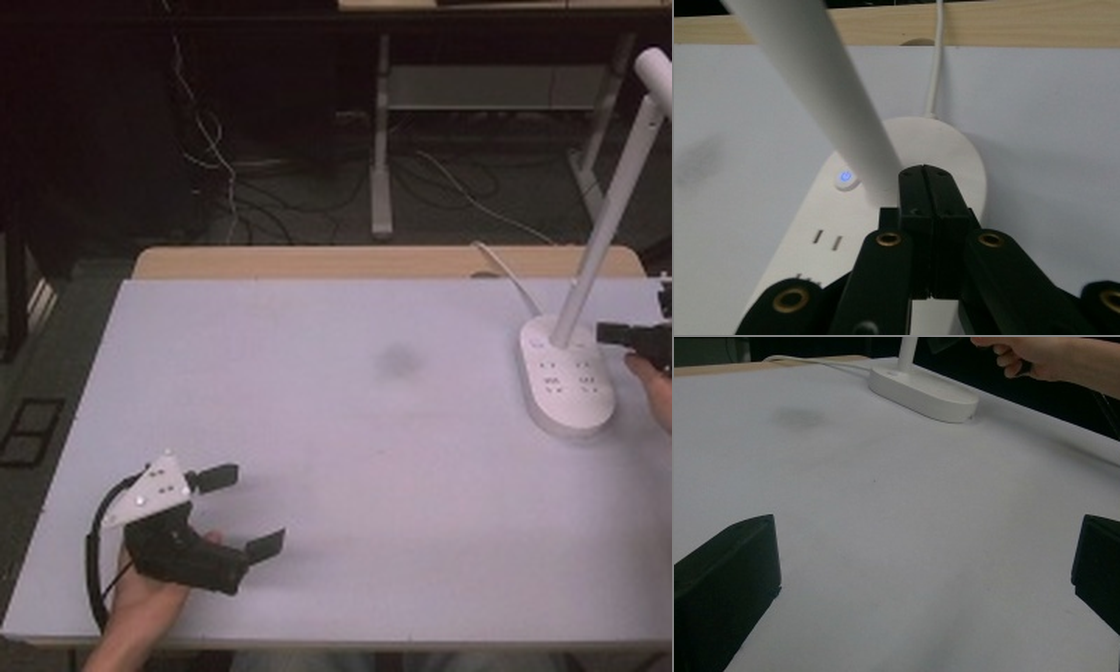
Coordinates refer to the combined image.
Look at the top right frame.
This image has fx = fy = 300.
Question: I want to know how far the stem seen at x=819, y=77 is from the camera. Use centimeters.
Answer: ~9.1 centimeters

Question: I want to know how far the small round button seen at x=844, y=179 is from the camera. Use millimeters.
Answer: ~169 millimeters

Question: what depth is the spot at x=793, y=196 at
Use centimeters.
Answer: ~21.3 centimeters

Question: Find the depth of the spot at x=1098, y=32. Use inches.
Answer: ~8.6 inches

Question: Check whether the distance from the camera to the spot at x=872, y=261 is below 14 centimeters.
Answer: yes

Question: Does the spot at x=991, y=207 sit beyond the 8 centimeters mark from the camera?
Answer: yes

